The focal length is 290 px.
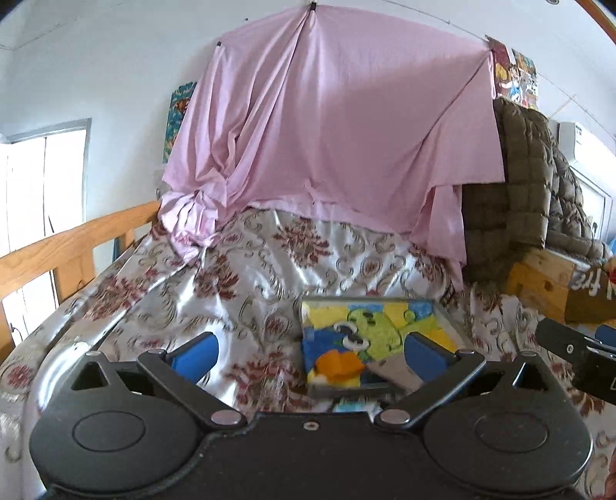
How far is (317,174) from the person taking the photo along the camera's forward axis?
1.03 meters

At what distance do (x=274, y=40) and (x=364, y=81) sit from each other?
0.43 meters

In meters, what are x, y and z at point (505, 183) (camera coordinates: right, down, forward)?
(0.619, -0.263, 0.742)

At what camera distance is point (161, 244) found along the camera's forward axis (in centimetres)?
65.4

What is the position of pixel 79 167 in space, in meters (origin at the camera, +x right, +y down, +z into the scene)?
(-1.212, -0.517, 1.078)

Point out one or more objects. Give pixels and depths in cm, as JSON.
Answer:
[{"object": "painted tray", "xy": [447, 319], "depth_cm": 63.2}]

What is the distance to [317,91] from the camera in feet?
3.22

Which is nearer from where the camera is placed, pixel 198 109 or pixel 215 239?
pixel 215 239

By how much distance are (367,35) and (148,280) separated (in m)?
1.28

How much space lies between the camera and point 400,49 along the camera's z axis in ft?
3.20

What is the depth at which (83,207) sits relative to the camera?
3.731ft

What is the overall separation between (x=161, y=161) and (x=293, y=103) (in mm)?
635

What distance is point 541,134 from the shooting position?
64.7 cm

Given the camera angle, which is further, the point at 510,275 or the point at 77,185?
the point at 77,185

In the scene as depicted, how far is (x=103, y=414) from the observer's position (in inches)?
1.96

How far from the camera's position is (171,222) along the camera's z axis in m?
0.73

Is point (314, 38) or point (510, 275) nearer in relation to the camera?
point (510, 275)

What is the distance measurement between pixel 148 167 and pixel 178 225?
0.62 metres
